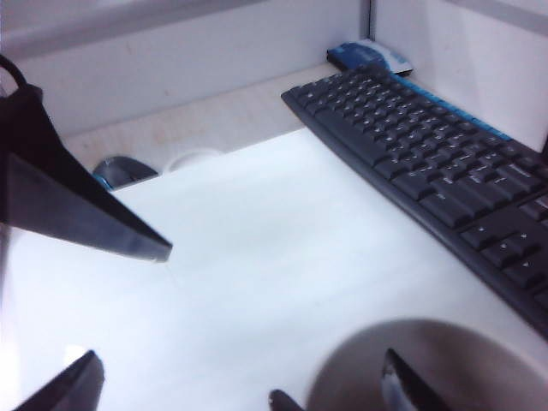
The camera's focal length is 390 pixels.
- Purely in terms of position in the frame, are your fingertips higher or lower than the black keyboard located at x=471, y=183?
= Lower
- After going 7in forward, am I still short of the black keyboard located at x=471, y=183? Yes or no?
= Yes
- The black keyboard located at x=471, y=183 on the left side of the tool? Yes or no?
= No
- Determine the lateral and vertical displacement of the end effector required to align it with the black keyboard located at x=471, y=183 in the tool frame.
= Right 6.5in and down 2.9in
